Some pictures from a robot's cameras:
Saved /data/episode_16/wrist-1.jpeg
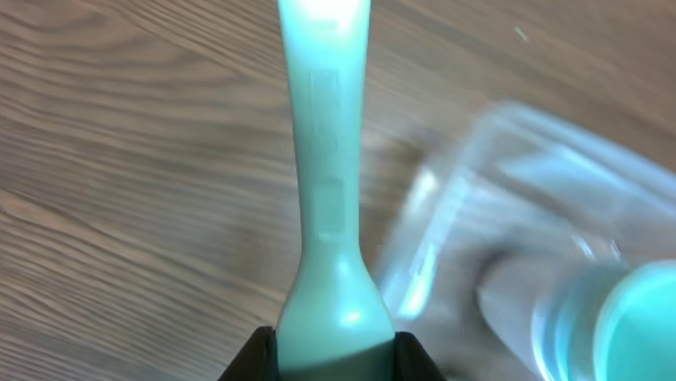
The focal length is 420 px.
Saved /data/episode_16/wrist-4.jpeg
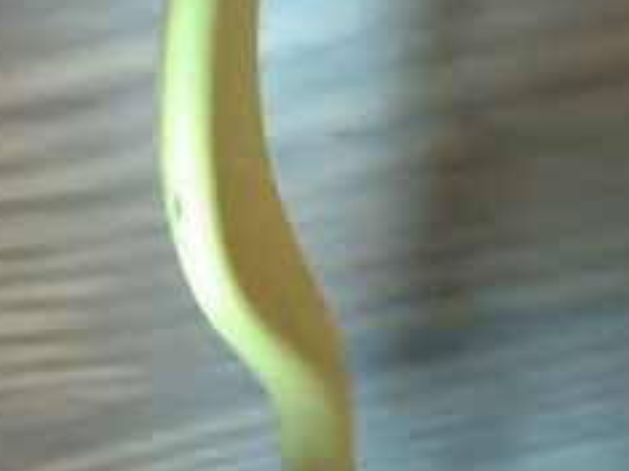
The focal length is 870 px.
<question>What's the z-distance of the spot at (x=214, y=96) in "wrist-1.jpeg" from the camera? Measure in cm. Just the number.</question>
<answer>26.9</answer>
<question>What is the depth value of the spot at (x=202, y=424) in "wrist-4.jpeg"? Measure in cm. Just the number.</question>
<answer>17.7</answer>
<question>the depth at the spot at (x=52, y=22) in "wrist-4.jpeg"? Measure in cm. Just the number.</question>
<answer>15.5</answer>
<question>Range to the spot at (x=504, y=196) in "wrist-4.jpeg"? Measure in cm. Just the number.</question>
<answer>15.2</answer>
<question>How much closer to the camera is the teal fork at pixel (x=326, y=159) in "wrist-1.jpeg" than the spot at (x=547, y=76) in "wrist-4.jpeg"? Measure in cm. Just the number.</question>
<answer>6.5</answer>
